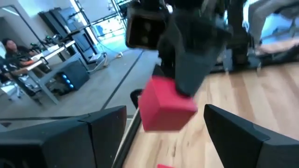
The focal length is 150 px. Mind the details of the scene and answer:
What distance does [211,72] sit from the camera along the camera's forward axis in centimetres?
64.5

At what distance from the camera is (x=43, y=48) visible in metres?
3.531

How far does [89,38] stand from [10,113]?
279.3 cm

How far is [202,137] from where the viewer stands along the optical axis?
424mm

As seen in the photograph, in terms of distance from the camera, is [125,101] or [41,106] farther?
[41,106]

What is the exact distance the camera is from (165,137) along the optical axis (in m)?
0.469

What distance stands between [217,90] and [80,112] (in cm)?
251.0

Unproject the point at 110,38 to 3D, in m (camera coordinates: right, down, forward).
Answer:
(-1.375, -1.583, 5.064)

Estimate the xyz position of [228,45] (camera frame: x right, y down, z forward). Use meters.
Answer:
(0.288, -0.149, 0.559)

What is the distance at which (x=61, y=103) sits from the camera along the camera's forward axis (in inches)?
122.63

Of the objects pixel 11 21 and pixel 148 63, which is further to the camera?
pixel 11 21

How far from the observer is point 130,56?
398.2cm

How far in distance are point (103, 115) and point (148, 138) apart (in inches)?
17.18

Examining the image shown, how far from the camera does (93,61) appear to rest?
436.6 centimetres

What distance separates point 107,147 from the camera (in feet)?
0.244

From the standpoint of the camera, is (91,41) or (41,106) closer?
(41,106)

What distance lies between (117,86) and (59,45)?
6.144 feet

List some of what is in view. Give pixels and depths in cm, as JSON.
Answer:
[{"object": "cube", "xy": [166, 105], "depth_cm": 9.5}]
